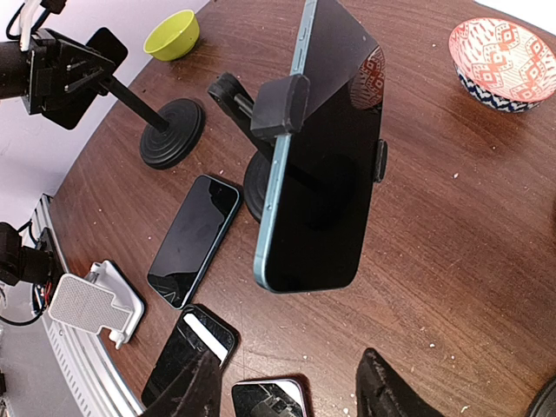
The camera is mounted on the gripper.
Operator: If the arm on the image's left takes whichever of the two is further left, which does it take, the dark phone near (207, 212) or the blue-edged phone near (314, 221)?
[a] the dark phone
[b] the blue-edged phone
Robot: a
Operator: To centre the patterned bowl near (505, 64) in view, should the wrist camera pan right or left?
[a] left
[b] right
Robot: b
Operator: If depth is the z coordinate along the optical axis, pointing away from the lens, is the depth of the dark phone near (207, 212) lower than that of the blue-edged phone near (314, 221)?
[a] no
[b] yes
Robot: a
Operator: Suppose the blue-edged phone near (314, 221) gets carried past the dark phone near (207, 212) to its far side. Would it go right or left across the image?
[a] left
[b] right
Robot: a
Operator: Suppose a radar at the camera lens pinged once. Would the echo off the dark phone near (207, 212) arrive after the echo off the blue-edged phone near (314, 221)?
[a] no
[b] yes
Robot: b
